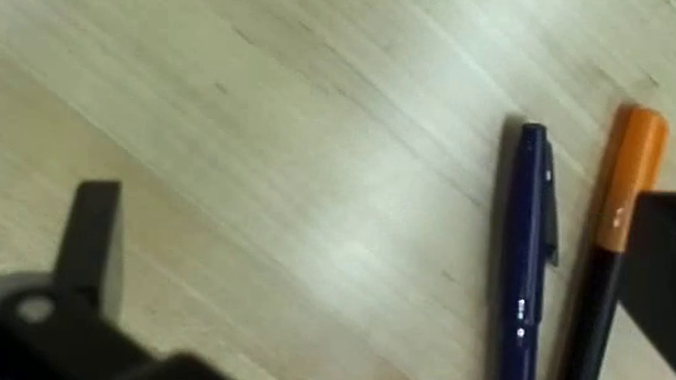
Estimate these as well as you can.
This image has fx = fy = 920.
Q: distance between the surface at (311, 364) and the blue pen at (521, 281)? Around 6.6 centimetres, point to point.
Q: distance between the orange-and-black pen at (598, 281) and the surface at (448, 124)? Around 6.6 centimetres, point to point.
Q: distance between the surface at (148, 310) and the surface at (187, 184)? Around 4.0 centimetres, point to point.
Q: distance between the surface at (242, 267) and the surface at (541, 221)? Around 8.6 centimetres, point to point.
